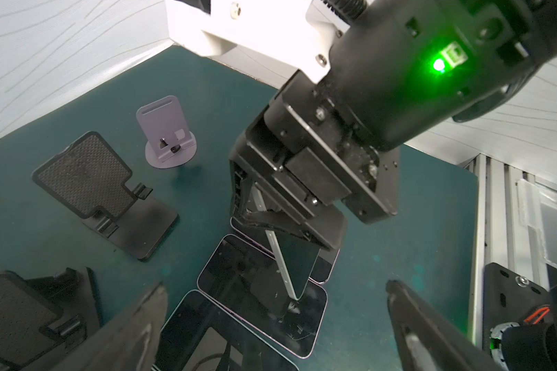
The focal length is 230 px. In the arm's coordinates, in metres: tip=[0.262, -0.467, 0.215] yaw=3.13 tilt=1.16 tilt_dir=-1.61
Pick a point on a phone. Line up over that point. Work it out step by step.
Phone: pixel (239, 279)
Where the gripper would land: (263, 341)
Gap right in the image ≈ -0.029 m
Gap up in the image ≈ 0.058 m
Image right, in the arm's axes = (cos(yaw), sin(yaw)) = (cos(3.13), sin(3.13)) = (-1.000, 0.012)
Image up, in the arm's axes = (-sin(yaw), cos(yaw)) = (-0.012, -1.000)
Move = gap right × image right + gap up × image up = -0.029 × (-1.000, 0.012) + 0.058 × (-0.012, -1.000) = (0.028, -0.058) m
Goal = tip + move = (0.262, -0.467) + (0.028, -0.058) = (0.290, -0.525) m
Length of the move = √(0.028² + (-0.058)²) = 0.064 m
Lined up before moving (within 0.02 m)? 0.064 ≥ 0.02, so no
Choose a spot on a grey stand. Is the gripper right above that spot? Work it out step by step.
Grey stand: pixel (170, 148)
Where the gripper would land: (263, 341)
Gap right in the image ≈ -0.148 m
Gap up in the image ≈ 0.226 m
Image right, in the arm's axes = (cos(yaw), sin(yaw)) = (cos(3.13), sin(3.13)) = (-1.000, 0.012)
Image up, in the arm's axes = (-sin(yaw), cos(yaw)) = (-0.012, -1.000)
Move = gap right × image right + gap up × image up = -0.148 × (-1.000, 0.012) + 0.226 × (-0.012, -1.000) = (0.145, -0.228) m
Goal = tip + move = (0.262, -0.467) + (0.145, -0.228) = (0.407, -0.695) m
Length of the move = √(0.145² + (-0.228)²) = 0.270 m
Lined up (within 0.02 m)? 0.270 ≥ 0.02, so no
